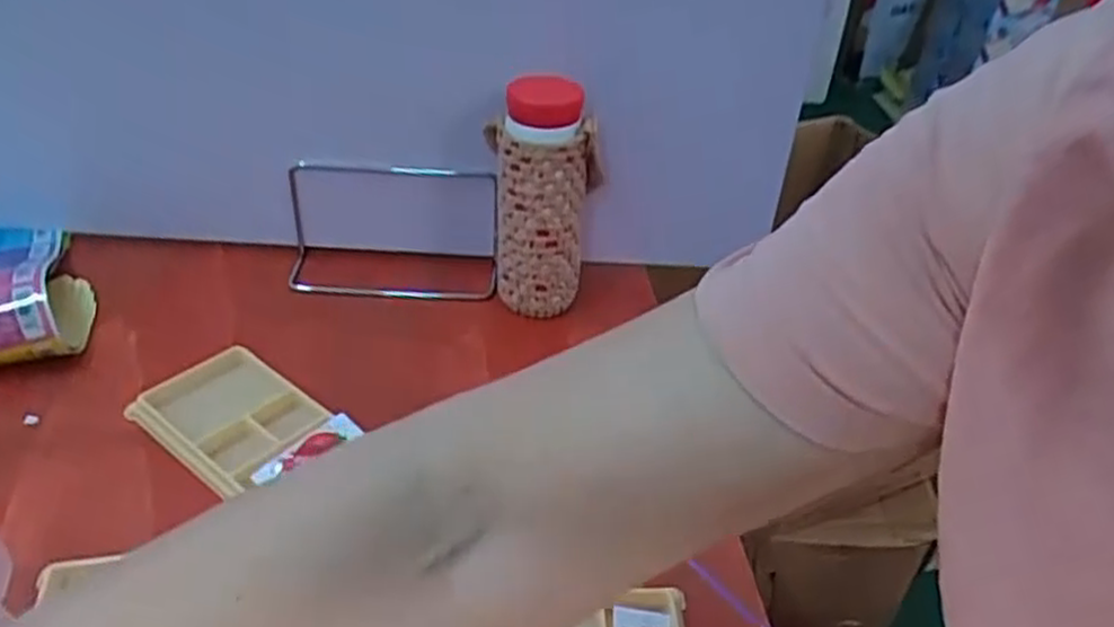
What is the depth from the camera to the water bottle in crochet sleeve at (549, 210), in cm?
55.6
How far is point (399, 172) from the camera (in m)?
0.57
